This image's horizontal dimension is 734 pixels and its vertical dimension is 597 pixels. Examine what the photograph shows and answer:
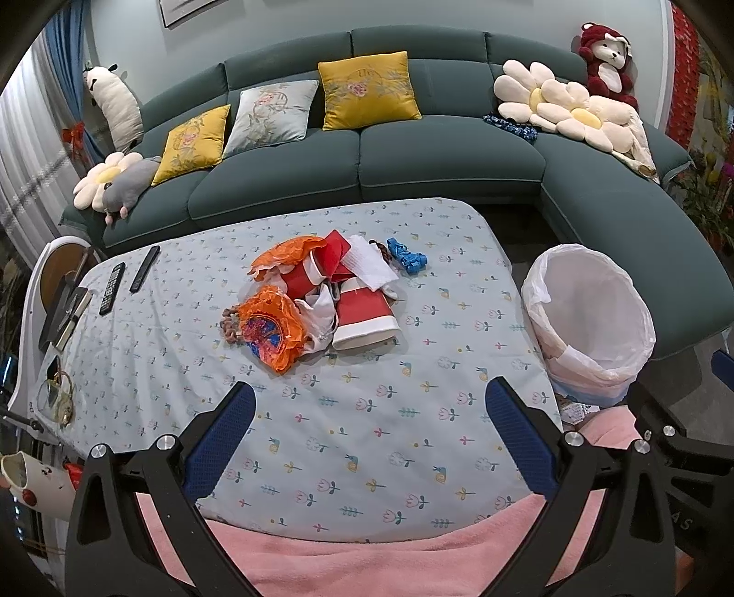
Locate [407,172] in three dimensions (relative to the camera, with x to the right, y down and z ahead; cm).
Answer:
(13.1, -41.7, 86.8)

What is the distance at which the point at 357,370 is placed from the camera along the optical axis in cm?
34.9

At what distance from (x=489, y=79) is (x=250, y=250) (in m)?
1.42

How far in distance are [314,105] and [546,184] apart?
1064mm

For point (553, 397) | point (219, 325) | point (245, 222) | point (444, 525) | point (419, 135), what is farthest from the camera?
point (419, 135)

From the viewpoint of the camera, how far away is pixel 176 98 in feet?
3.52

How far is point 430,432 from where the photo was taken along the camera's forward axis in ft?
0.94

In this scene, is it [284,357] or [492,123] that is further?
[492,123]

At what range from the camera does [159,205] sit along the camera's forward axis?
951mm

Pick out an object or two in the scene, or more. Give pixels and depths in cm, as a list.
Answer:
- matt printed cloth (367,436): 29.3 cm
- orange wrapper (270,328): 37.5 cm

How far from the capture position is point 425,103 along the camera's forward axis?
109.0 centimetres

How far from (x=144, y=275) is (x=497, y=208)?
142.3 cm

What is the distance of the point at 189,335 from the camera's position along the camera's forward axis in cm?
41.4

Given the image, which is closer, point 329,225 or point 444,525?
point 444,525

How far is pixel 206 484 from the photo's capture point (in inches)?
2.50

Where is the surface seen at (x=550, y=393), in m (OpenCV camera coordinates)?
(0.229, 0.119, 0.287)

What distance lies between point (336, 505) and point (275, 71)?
1.68 meters

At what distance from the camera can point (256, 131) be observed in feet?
3.32
